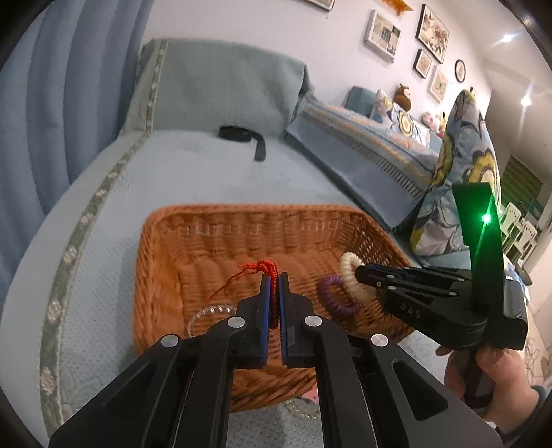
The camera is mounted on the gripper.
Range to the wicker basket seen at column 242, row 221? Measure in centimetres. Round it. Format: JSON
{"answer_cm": 24}
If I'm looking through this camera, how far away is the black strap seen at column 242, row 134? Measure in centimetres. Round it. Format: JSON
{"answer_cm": 76}
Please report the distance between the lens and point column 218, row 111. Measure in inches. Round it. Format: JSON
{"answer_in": 31}
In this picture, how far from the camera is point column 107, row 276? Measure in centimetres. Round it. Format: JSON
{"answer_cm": 18}
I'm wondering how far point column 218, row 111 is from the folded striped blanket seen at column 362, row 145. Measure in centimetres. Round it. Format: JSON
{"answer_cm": 60}
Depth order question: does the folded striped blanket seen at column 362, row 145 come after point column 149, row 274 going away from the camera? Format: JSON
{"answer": true}
